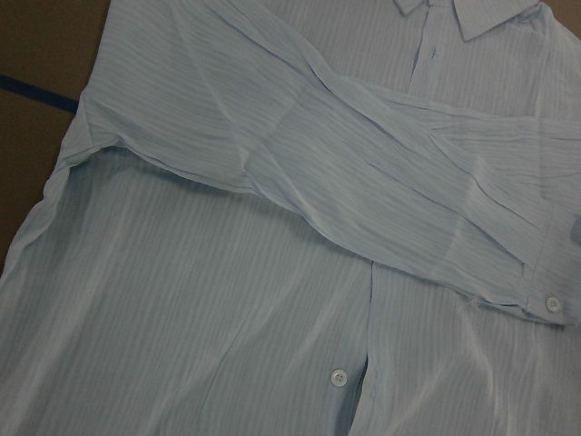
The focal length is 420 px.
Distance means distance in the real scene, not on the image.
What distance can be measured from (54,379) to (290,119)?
248 millimetres

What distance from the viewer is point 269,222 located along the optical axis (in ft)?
1.059

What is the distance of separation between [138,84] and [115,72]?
1.8 cm

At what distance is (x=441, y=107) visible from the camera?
37.9cm

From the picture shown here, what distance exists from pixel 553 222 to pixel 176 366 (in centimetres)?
34.3

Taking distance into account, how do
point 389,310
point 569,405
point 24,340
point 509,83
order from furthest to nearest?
1. point 509,83
2. point 569,405
3. point 389,310
4. point 24,340

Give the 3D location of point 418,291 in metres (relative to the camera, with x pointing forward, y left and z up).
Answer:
(0.341, -0.103, -0.057)

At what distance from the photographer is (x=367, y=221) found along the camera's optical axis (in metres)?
0.339

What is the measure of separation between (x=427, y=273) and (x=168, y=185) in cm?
21.5

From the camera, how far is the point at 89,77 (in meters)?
0.313

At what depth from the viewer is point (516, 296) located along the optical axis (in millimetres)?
359

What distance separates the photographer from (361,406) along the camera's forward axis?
0.310 meters

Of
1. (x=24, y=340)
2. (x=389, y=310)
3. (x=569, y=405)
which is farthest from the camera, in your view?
(x=569, y=405)

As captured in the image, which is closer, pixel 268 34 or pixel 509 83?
pixel 268 34

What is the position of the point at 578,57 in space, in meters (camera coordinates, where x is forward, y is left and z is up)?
(0.430, -0.295, 0.167)

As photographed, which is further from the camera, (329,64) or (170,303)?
(329,64)

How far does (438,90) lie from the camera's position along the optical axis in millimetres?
382

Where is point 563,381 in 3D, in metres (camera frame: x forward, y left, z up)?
(0.356, -0.231, -0.136)

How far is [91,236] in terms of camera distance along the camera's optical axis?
0.952 feet

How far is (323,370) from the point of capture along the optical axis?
1.025ft

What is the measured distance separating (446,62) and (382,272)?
20.7 centimetres

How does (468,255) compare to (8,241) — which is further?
(468,255)

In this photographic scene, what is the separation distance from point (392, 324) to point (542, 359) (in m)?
0.140
